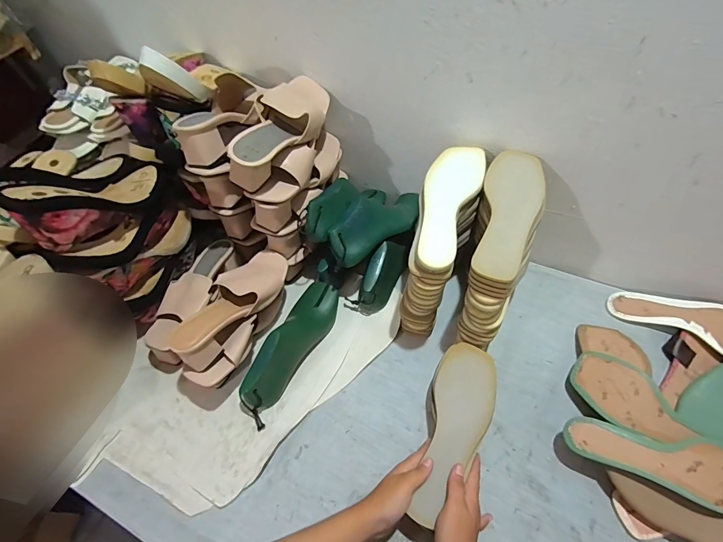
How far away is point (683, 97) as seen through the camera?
16.91 inches

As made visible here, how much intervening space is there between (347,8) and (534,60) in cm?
26.9

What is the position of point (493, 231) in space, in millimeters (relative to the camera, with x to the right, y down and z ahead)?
(176, -53, 503)

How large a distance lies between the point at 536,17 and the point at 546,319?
1.529 ft

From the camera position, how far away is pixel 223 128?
2.029ft

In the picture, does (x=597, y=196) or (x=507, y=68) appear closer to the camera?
(x=507, y=68)

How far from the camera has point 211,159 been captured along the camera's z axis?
1.835 ft

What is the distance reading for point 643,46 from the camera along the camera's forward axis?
1.346 feet

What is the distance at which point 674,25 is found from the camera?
15.19 inches

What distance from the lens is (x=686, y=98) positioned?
1.406 feet

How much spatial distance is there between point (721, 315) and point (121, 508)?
951 mm

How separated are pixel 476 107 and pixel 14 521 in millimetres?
1648

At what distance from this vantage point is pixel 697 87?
1.367 ft

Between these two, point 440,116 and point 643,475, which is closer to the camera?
point 643,475

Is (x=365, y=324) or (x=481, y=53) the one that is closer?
(x=481, y=53)

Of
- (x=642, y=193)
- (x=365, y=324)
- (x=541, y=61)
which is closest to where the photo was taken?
(x=541, y=61)

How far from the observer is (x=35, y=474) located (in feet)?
3.921

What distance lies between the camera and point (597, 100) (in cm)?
47.1

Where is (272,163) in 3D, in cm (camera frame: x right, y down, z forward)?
(-13.4, -16.3, 56.9)

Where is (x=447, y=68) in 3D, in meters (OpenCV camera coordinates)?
(0.120, -0.283, 0.528)

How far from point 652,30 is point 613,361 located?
0.426 meters

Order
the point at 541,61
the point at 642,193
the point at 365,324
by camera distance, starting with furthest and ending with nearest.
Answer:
the point at 365,324 → the point at 642,193 → the point at 541,61

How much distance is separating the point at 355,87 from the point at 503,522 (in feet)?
2.230
